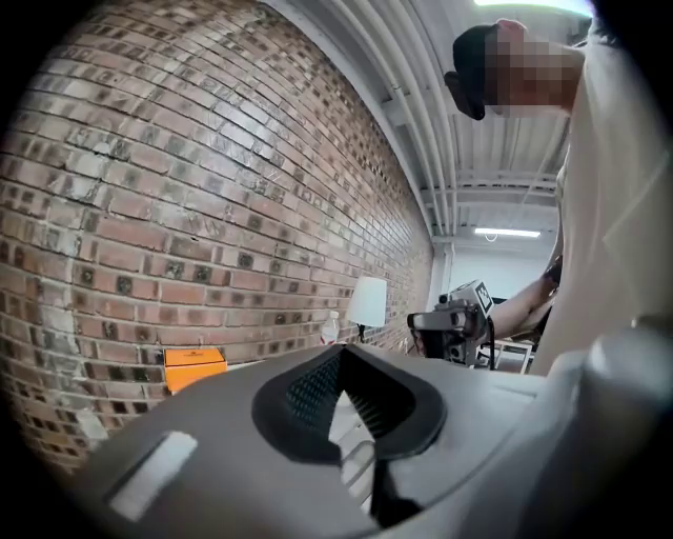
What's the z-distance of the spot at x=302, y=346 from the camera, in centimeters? 60.7 centimeters from the camera.
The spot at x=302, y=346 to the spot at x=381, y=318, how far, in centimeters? My estimate is 34.0 centimeters.
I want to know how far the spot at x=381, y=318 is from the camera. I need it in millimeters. I'd say 580 millimeters.
